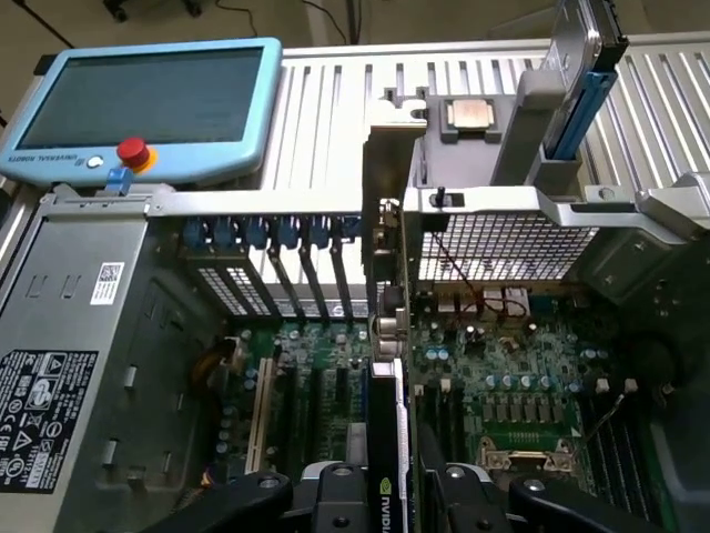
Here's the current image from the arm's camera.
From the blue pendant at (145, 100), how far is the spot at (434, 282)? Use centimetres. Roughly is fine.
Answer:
The Euclidean distance from the blue pendant at (145, 100) to the spot at (434, 282) measures 41 centimeters.
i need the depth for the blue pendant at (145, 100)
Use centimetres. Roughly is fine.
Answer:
The blue pendant at (145, 100) appears at a camera distance of 51 centimeters.
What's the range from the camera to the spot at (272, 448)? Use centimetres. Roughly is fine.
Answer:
The depth of the spot at (272, 448) is 33 centimeters.
